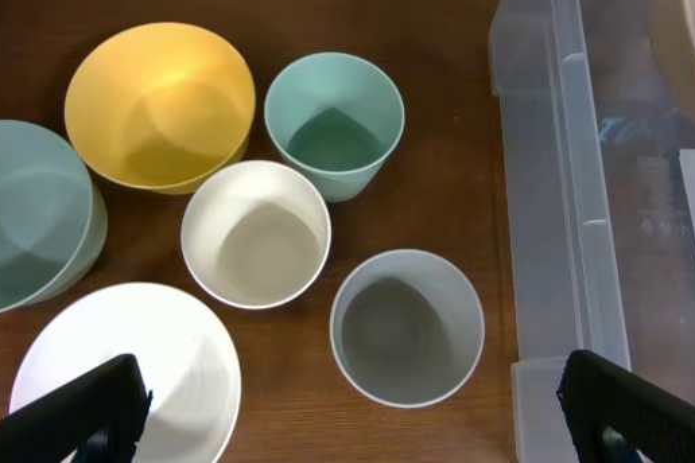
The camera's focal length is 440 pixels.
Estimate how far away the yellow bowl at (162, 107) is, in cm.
30.1
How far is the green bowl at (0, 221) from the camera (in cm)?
27.7
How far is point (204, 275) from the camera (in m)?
0.231
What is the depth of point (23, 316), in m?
0.282
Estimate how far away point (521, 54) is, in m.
0.300
